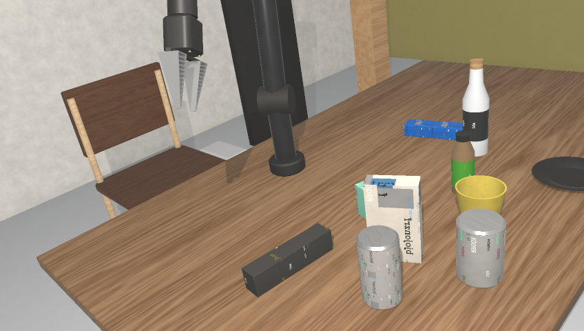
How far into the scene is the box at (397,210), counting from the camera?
Around 82.3 cm.

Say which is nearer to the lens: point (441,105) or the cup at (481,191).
The cup at (481,191).

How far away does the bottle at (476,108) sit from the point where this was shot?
Around 113.1 cm.

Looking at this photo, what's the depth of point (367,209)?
Around 84.2 cm.

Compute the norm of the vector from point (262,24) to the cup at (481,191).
Around 60.2 cm.

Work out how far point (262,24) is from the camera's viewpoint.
Around 111.8 cm.

